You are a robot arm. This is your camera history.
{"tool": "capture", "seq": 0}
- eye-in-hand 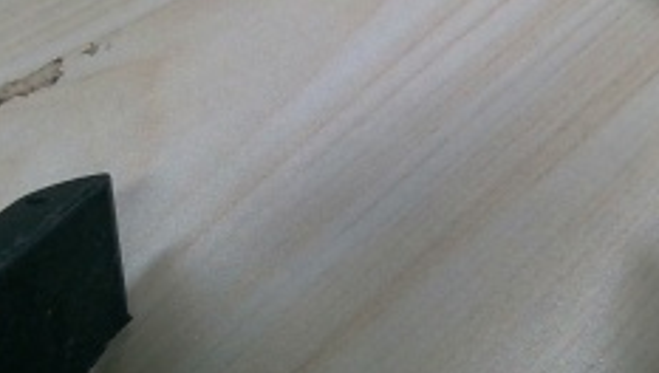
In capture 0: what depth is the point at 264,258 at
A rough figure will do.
The camera's distance to the point at 264,258 comes out to 102 mm.
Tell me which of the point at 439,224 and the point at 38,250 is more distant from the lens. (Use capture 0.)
Between the point at 439,224 and the point at 38,250, the greater distance from the camera belongs to the point at 439,224.
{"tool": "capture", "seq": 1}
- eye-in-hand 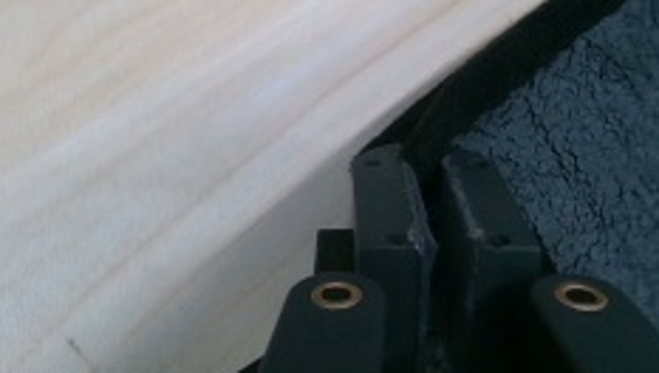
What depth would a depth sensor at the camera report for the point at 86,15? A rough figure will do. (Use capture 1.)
The point at 86,15 is at a depth of 146 mm.
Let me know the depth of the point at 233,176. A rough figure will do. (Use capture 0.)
From the lens, the point at 233,176 is about 109 mm away.
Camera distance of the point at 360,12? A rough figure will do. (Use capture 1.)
In camera coordinates, the point at 360,12 has a depth of 155 mm.
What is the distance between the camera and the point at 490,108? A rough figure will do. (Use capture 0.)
From the lens, the point at 490,108 is about 112 mm away.
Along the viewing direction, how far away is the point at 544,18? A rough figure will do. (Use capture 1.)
Relative to the camera, the point at 544,18 sits at a depth of 153 mm.
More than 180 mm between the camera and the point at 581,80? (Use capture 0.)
No.
